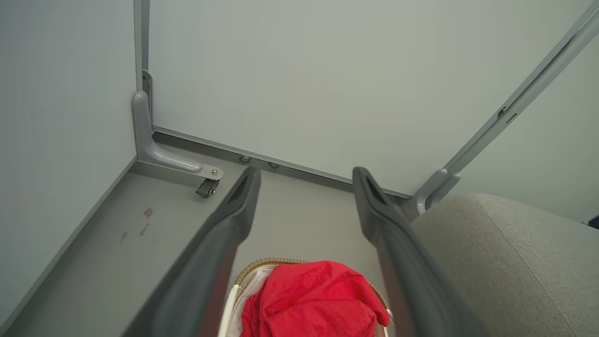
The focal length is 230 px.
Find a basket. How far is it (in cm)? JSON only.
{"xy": [265, 265], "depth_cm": 40.3}
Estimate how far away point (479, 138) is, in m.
0.726
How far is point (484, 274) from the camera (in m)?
0.416
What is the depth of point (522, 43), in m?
0.544
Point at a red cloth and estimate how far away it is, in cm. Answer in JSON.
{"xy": [315, 300], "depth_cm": 36.3}
